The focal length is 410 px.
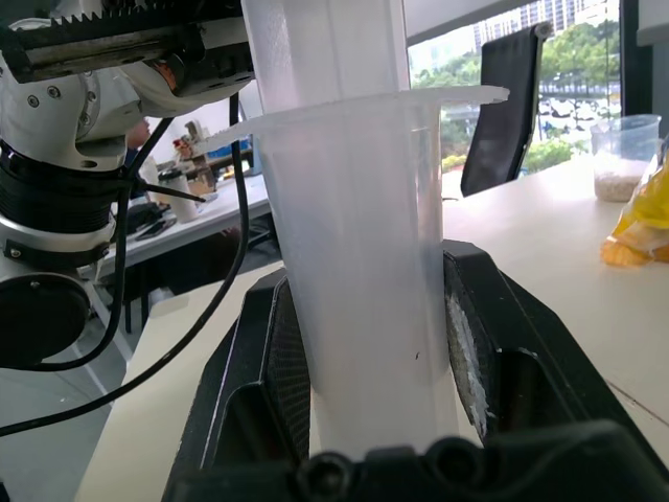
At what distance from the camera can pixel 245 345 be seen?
0.219 feet

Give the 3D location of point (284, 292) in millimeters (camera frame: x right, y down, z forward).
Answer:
(-9, 8, 81)

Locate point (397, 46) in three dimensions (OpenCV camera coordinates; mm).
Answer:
(12, -35, 72)

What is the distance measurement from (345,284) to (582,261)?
1.345ft

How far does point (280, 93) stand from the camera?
0.07 metres

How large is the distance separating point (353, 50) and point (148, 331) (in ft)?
1.79

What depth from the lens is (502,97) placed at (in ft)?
0.24

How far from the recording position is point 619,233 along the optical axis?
37.7 centimetres

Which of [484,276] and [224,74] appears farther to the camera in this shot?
[224,74]

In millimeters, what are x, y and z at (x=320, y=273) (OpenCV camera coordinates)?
(-2, 4, 77)

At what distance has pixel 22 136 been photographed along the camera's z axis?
0.20 meters

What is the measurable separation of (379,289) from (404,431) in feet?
0.11

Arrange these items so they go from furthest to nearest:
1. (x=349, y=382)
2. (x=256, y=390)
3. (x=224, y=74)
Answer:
(x=224, y=74)
(x=349, y=382)
(x=256, y=390)

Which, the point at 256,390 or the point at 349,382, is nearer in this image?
the point at 256,390

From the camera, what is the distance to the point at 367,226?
0.07m

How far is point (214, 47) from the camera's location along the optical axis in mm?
108

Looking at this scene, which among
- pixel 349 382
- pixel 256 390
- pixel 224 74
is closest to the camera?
pixel 256 390

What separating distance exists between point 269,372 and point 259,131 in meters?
0.04

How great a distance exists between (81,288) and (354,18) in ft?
0.82

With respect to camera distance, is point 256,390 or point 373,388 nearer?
point 256,390

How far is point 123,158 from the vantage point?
0.23m

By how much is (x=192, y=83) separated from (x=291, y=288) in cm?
7.1

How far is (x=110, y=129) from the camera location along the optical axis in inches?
8.28
